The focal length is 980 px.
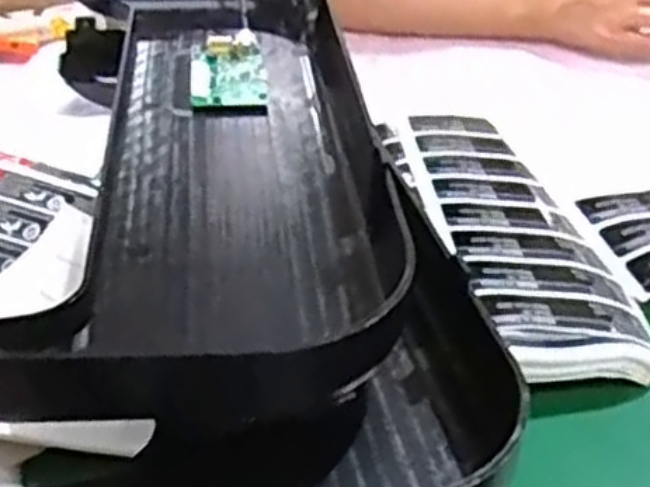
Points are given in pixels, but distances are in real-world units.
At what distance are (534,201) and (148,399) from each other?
266 mm

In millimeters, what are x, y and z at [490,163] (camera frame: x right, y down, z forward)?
(97, -47, 578)

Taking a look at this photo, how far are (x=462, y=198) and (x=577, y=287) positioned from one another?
8.5cm

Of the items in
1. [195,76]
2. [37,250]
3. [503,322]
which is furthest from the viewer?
[195,76]

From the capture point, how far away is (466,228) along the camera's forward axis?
513mm

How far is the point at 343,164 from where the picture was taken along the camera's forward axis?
1.742 ft

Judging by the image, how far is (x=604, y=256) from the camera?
515 mm

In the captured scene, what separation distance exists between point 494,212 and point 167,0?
36.9cm

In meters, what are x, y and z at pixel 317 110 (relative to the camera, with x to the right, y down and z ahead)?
(-0.004, -0.082, 0.599)

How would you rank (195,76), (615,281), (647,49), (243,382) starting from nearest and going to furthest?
1. (243,382)
2. (615,281)
3. (195,76)
4. (647,49)

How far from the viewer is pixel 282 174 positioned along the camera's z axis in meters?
0.531

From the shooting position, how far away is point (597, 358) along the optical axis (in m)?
0.449

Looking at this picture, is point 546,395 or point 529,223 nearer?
point 546,395

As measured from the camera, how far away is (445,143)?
59.6 cm

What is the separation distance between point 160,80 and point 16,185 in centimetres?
13.9

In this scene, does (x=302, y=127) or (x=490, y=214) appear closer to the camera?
(x=490, y=214)

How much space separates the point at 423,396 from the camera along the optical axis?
0.428 metres

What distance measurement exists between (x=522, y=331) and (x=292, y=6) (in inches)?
14.39

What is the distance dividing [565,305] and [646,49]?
356mm

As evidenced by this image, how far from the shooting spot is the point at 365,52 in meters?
0.788

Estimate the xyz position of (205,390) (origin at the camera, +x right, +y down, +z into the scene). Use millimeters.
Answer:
(-44, 54, 365)

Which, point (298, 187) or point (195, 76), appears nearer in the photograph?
point (298, 187)

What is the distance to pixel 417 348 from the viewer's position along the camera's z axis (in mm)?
451
